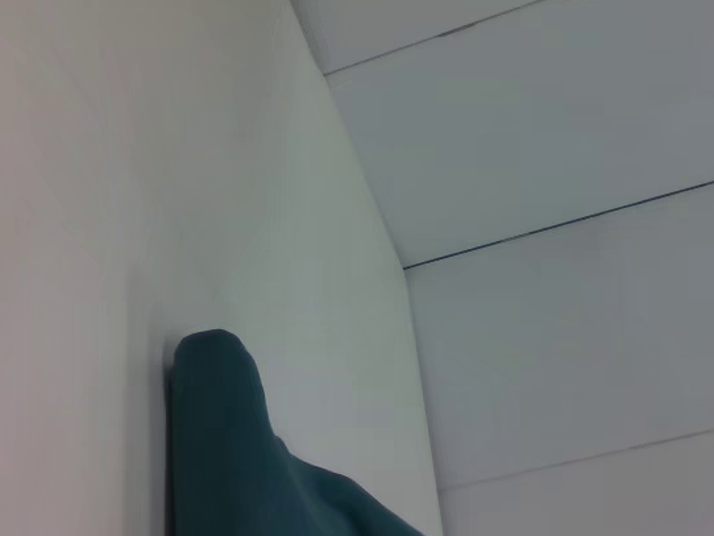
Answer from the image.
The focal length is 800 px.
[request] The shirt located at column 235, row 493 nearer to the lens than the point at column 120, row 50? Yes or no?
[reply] yes
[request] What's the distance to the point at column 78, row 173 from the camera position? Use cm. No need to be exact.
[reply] 32
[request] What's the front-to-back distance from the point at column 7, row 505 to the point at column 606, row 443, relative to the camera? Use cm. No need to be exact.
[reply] 71
